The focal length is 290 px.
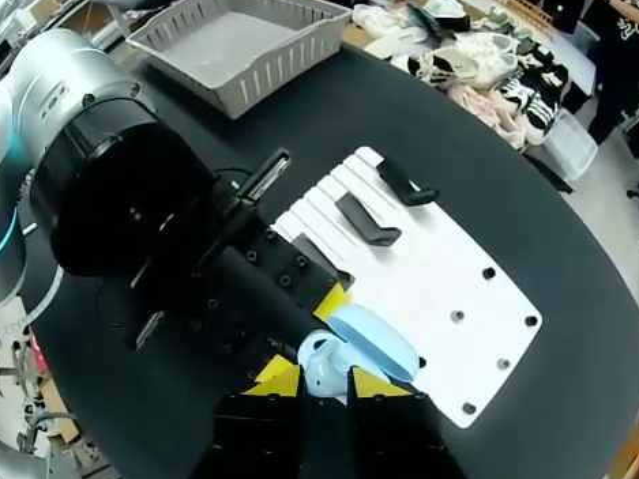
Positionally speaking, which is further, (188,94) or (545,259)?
(188,94)

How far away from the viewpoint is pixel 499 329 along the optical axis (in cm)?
25.1

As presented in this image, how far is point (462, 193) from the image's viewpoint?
309mm

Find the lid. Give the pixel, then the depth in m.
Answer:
(376, 342), 0.110 m

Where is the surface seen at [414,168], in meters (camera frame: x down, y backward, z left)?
(-0.086, -0.320, -0.112)

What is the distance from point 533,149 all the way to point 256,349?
1.49 m

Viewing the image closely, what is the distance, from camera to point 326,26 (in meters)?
0.32

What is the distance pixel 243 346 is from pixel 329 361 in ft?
0.14

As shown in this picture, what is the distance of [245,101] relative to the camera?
338mm

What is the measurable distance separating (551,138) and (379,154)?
3.990 feet

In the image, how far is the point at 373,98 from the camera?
357 millimetres

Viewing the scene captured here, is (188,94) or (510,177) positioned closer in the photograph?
(510,177)

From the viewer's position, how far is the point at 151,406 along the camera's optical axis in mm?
242

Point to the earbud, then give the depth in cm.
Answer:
(318, 359), 12.1 cm

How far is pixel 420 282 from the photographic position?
0.887 feet

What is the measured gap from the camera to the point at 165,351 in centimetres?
26.2

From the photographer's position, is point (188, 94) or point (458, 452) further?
point (188, 94)

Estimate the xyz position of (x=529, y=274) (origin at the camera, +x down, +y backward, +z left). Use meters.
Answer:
(0.037, -0.277, -0.251)

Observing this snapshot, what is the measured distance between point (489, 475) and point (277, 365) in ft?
1.03
